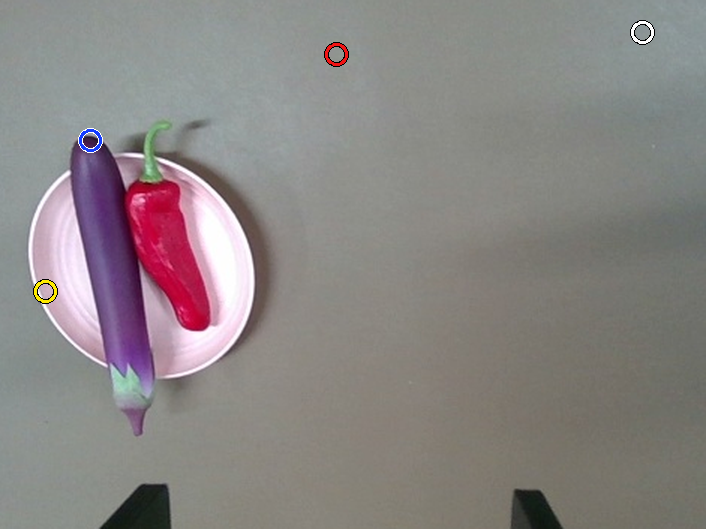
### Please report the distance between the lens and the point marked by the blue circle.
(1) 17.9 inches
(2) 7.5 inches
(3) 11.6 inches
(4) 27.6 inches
(1) 17.9 inches

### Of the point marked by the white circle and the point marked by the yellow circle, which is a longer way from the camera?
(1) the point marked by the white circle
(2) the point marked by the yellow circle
(2) the point marked by the yellow circle

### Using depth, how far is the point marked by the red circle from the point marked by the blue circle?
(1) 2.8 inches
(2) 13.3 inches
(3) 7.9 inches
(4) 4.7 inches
(3) 7.9 inches

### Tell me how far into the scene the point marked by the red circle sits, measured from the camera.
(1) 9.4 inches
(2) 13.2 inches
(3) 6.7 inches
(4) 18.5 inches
(4) 18.5 inches

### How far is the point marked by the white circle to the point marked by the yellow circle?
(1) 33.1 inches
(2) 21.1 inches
(2) 21.1 inches

